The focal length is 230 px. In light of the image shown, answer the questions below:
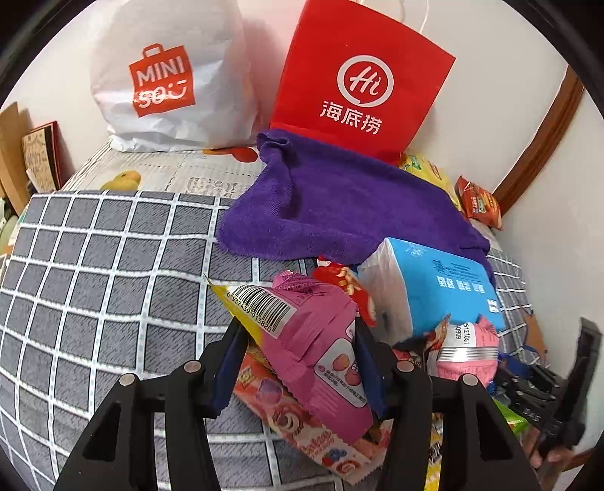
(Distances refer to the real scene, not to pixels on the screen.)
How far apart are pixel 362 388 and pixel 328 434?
2.12 inches

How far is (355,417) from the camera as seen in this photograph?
0.263ft

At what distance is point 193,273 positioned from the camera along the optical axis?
0.171 m

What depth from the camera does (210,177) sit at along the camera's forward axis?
254 mm

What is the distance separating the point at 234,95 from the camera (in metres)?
0.239

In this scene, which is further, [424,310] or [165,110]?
[165,110]

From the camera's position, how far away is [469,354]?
0.100 meters

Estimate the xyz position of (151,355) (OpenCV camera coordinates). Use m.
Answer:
(-0.098, 0.063, 0.125)

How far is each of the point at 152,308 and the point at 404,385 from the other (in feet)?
0.531

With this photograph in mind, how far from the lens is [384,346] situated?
8.6 centimetres

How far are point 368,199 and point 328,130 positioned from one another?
0.406 feet

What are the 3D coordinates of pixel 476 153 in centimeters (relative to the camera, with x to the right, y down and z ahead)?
(46.1, -28.0, 41.9)

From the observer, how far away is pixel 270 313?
0.351 feet

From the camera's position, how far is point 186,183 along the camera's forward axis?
0.235m

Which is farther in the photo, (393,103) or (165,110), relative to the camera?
(393,103)

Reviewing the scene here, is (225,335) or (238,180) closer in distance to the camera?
(225,335)

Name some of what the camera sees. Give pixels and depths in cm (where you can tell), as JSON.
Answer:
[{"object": "grey checked bedspread", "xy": [94, 283]}, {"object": "red paper bag", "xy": [362, 83], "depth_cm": 24.8}, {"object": "white plastic bag", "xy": [165, 83], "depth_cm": 18.7}, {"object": "pink snack packet", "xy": [313, 339], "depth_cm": 9.7}, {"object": "long strawberry-print packet", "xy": [302, 426], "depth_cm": 11.2}]

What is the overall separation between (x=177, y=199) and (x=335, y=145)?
24.9cm
